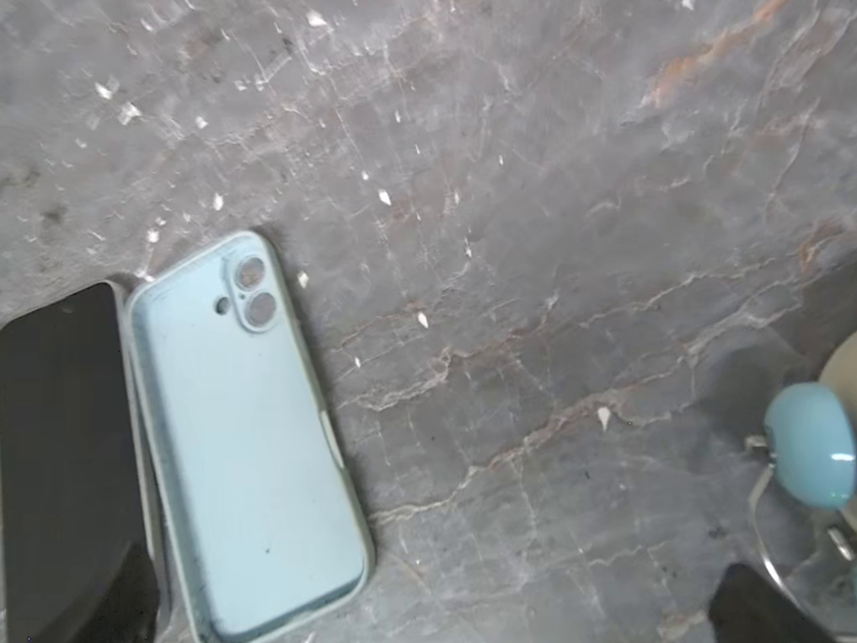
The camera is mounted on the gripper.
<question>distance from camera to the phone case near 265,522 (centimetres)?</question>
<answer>Its depth is about 23 centimetres.</answer>
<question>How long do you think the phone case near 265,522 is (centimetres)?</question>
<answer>I'd say 15 centimetres.</answer>
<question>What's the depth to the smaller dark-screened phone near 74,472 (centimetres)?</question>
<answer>Somewhere near 25 centimetres.</answer>
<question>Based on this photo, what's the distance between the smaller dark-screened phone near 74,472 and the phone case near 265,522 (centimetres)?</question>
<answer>roughly 9 centimetres</answer>
